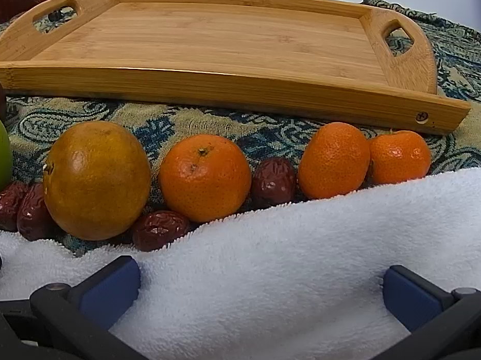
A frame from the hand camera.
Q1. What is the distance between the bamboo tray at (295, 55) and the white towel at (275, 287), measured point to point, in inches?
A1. ~8.5 in

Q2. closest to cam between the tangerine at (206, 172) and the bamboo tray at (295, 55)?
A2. The nearer one is the tangerine.

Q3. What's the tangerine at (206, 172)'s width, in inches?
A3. About 1.6 in.

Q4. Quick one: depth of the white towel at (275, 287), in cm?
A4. Close to 13.5 cm.

